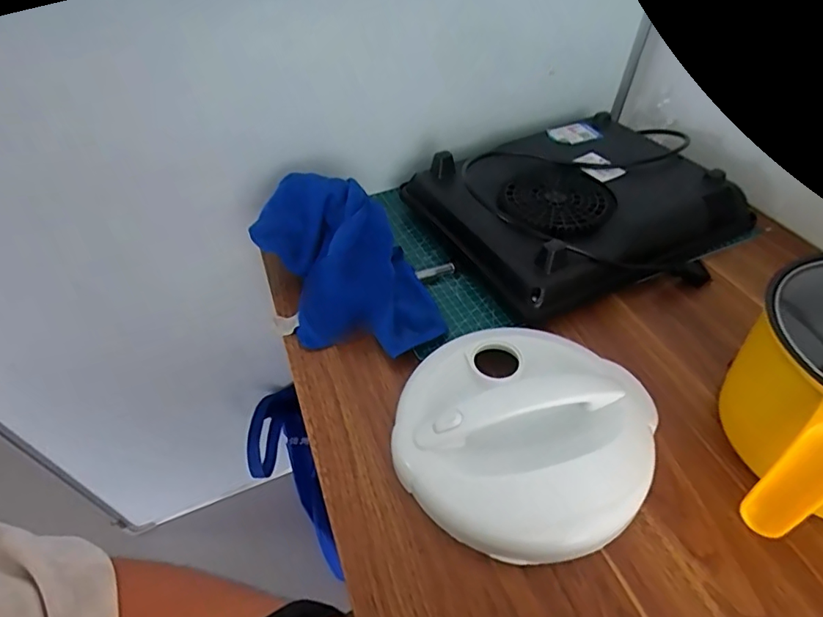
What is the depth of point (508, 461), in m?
0.382
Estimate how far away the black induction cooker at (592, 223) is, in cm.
61.4
